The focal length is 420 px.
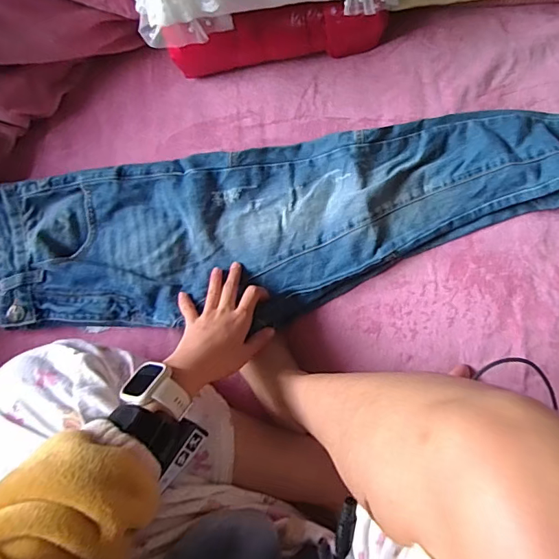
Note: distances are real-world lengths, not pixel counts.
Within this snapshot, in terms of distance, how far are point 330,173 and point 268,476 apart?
37.7cm

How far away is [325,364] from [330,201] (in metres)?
0.22

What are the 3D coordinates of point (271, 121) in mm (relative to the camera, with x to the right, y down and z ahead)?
(-10, -239, 606)

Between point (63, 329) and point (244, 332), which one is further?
point (63, 329)

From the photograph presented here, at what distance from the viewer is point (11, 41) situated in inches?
22.15

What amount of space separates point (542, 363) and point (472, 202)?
0.23m

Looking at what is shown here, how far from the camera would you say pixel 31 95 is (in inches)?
25.06

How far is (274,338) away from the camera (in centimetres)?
56.3

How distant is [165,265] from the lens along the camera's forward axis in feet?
1.99

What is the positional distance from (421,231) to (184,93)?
413 mm

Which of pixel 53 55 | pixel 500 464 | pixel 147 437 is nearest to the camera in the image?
pixel 500 464

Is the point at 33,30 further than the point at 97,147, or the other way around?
the point at 97,147

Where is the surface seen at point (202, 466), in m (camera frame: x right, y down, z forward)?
(-0.073, 0.190, 0.516)

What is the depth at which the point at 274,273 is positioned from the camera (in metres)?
0.59

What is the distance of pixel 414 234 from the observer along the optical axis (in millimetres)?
542

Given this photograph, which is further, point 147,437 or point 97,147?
point 97,147

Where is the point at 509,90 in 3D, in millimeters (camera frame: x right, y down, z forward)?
(347, -283, 540)

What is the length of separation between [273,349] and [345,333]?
9.7cm

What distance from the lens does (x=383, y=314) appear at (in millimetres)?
564

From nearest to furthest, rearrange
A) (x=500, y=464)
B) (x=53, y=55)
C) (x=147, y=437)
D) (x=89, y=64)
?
(x=500, y=464) → (x=147, y=437) → (x=53, y=55) → (x=89, y=64)

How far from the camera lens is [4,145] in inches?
25.92

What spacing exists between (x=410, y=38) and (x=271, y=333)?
0.48m

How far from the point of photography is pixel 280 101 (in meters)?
0.60
